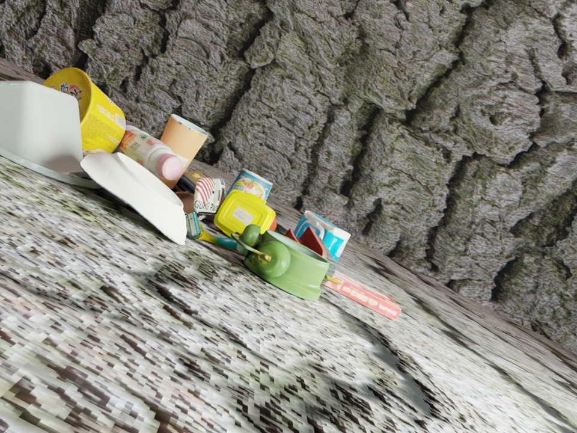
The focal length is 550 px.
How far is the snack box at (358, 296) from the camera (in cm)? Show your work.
Opposite edges: (325, 281), (397, 318)
True size across the line of sight ≈ 14.1 cm
Size in pixels = √((397 - 325)² + (318 - 281)²) = 81 px
Distance from the camera = focal length · true size / size in pixels = 550 · 14.1 / 81 = 95.7 cm
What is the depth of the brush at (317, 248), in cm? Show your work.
Opposite edges: (290, 228), (339, 284)
True size across the line of sight ≈ 12.5 cm
Size in pixels = √((339 - 290)² + (284 - 228)²) = 74 px
Distance from the camera = focal length · true size / size in pixels = 550 · 12.5 / 74 = 92.9 cm
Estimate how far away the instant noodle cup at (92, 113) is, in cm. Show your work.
Opposite edges: (64, 68), (114, 150)
True size across the line of sight ≈ 16.5 cm
Size in pixels = √((114 - 64)² + (150 - 68)²) = 96 px
Distance from the camera = focal length · true size / size in pixels = 550 · 16.5 / 96 = 94.5 cm
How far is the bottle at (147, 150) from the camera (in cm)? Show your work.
Opposite edges: (124, 134), (182, 173)
True size across the line of sight ≈ 12.2 cm
Size in pixels = √((182 - 124)² + (173 - 134)²) = 70 px
Distance from the camera = focal length · true size / size in pixels = 550 · 12.2 / 70 = 95.9 cm
